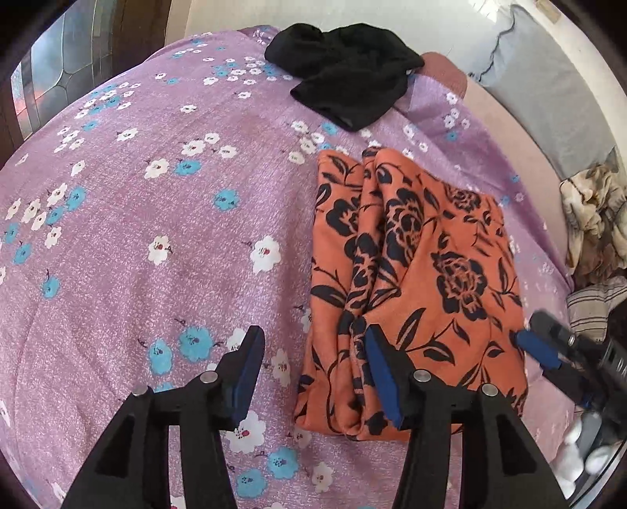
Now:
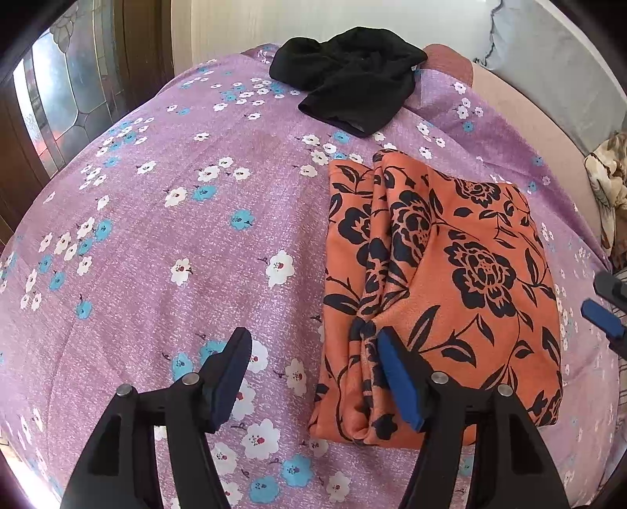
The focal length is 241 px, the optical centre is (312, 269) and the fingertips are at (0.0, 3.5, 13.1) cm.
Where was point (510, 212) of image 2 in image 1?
[487, 222]
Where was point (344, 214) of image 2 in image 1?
[332, 204]
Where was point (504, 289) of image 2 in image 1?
[476, 295]
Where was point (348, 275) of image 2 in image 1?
[336, 267]
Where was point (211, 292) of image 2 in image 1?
[192, 275]
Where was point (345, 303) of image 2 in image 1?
[333, 295]
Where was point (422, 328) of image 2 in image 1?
[410, 327]
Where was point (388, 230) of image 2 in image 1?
[377, 226]
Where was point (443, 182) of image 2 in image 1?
[433, 184]
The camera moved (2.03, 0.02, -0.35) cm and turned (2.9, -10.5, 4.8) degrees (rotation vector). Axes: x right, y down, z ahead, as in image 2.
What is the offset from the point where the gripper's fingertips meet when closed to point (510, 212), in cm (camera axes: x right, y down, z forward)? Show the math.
Same point in image 1: (487, 222)
Lens distortion: too large to triangulate
Depth ≈ 19.0 cm
Right of the camera ≈ 21.4 cm
Down from the camera ≈ -6.1 cm
From the fingertips = (right, down, depth) − fingertips = (21.4, -6.1, 19.0) − (0.0, 3.5, 13.1) = (21.4, -9.6, 5.9) cm
Between the fingers? no
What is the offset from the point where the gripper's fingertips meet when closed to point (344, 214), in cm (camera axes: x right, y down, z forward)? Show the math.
Same point in image 1: (332, 204)
Lens distortion: small
With the camera's turn undone = (332, 204) rotated by (-2.9, 10.5, -4.8) degrees = (372, 212)
Parallax in x = 372 − 344 = 28 px
Pixels from centre = 372 − 312 = 60 px
Depth = (focal length × move right − pixels from centre × move ahead) / parallax = (241 × 2.03 − 60 × (-0.35)) / 28 = (489.23 − (-21)) / 28 = 510.23 / 28 = 18.2 cm
Right of the camera = (x − centre x) × depth / focal length = (344 − 312) × 18.2 / 241 = 2.4 cm
Down from the camera = (y − centre y) × depth / focal length = (214 − 269) × 18.2 / 241 = -4.2 cm
From the fingertips = (right, down, depth) − fingertips = (2.4, -4.2, 18.2) − (0.0, 3.5, 13.1) = (2.4, -7.7, 5.1) cm
Between the fingers? no
